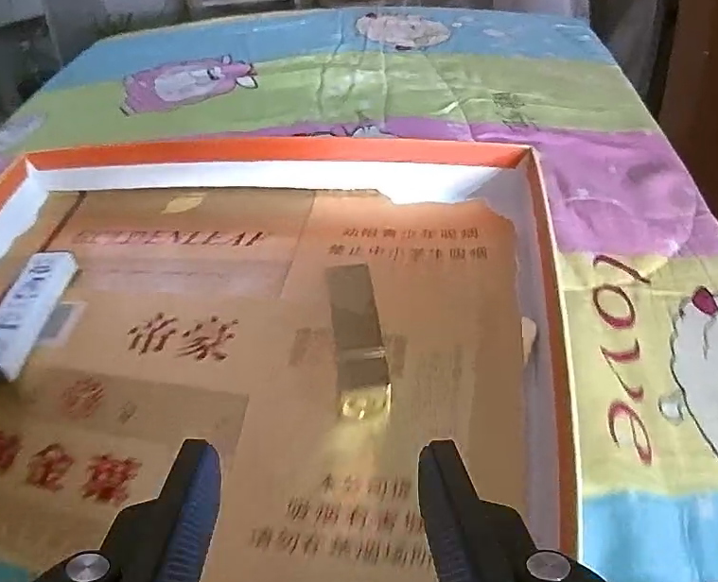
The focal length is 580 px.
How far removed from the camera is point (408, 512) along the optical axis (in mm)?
181

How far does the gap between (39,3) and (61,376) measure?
1.83 m

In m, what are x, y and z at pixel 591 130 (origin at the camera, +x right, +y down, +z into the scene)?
(0.155, -0.106, 0.357)

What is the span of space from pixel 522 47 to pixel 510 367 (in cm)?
35.5

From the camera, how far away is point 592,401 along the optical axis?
0.21 meters

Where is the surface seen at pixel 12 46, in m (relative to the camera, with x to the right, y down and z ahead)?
(-1.210, -0.879, 1.674)

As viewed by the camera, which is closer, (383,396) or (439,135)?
(383,396)

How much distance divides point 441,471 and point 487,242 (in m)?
0.18

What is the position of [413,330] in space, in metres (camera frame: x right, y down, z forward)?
(0.022, 0.016, 0.234)

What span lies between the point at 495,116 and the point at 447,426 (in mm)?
242

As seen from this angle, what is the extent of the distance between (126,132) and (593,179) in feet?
1.04

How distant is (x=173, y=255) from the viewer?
0.909 feet

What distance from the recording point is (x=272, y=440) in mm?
202

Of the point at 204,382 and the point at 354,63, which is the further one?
the point at 354,63

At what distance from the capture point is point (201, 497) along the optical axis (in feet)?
0.33

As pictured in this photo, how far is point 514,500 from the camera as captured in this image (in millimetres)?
181

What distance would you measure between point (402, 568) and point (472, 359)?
86mm

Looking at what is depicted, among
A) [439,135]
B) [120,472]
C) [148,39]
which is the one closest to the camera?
[120,472]

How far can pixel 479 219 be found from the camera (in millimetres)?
280

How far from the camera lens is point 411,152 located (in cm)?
28.6

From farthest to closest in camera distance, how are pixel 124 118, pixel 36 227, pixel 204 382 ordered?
pixel 124 118 > pixel 36 227 > pixel 204 382

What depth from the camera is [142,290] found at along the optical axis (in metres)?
0.26

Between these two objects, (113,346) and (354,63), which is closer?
(113,346)
